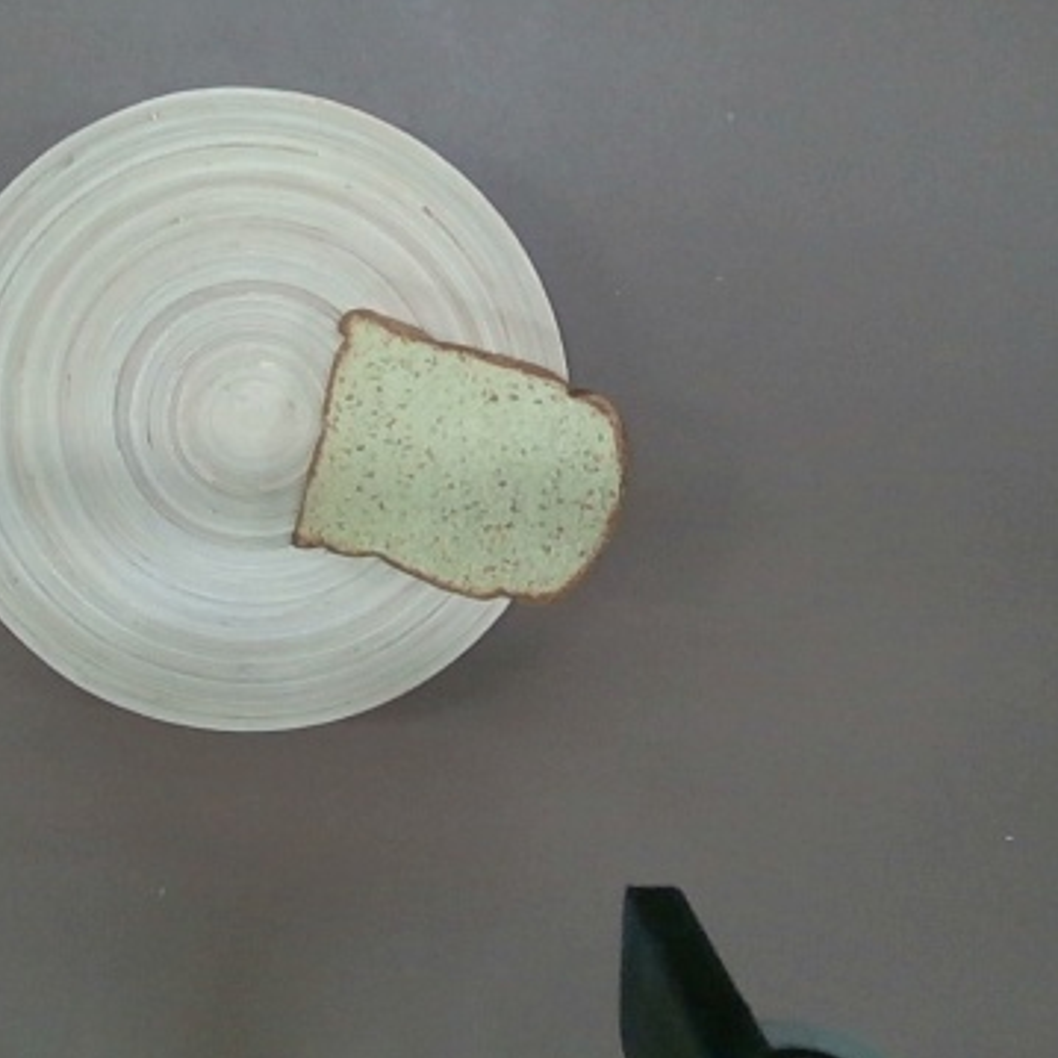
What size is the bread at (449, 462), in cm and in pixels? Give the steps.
Real size ≈ 13.9 cm
Opposite edges: (322, 424), (613, 512)
Size in pixels = √((613 - 322)² + (512 - 424)²) = 304 px
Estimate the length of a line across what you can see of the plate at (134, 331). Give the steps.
Real size ≈ 29.6 cm
Opposite edges: (153, 714), (309, 100)
Size in pixels = √((309 - 153)² + (714 - 100)²) = 634 px
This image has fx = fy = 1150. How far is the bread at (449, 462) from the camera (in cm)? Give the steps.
Distance = focal length × real size / size in pixels = 1150 × 13.9 / 304 = 52.6 cm
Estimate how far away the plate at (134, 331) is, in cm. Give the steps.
Distance = focal length × real size / size in pixels = 1150 × 29.6 / 634 = 53.7 cm
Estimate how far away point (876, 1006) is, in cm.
63.4
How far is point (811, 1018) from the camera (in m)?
0.635
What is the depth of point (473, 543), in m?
0.523
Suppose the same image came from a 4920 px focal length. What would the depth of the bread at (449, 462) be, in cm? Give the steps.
Distance = focal length × real size / size in pixels = 4920 × 13.9 / 304 = 225.0 cm
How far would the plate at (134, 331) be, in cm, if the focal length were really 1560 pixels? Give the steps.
Distance = focal length × real size / size in pixels = 1560 × 29.6 / 634 = 72.8 cm
